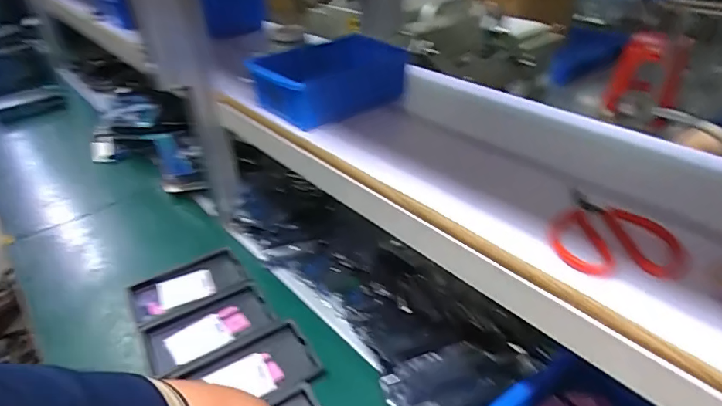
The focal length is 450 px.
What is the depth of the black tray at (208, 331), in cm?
59.2
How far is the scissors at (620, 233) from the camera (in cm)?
37.8
